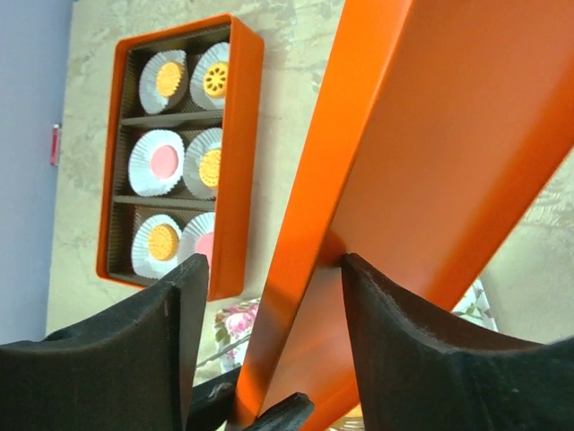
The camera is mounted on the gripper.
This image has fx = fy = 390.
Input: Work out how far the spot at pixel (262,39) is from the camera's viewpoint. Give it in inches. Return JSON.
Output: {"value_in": 18.3}
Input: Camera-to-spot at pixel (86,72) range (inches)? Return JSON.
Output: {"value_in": 25.1}
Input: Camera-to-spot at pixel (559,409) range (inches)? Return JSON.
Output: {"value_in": 1.6}
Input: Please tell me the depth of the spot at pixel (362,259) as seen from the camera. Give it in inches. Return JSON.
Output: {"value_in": 5.3}
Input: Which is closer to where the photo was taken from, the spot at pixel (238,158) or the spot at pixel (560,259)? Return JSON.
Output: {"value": "spot at pixel (560,259)"}
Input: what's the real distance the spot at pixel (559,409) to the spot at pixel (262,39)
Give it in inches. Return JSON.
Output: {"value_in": 19.1}
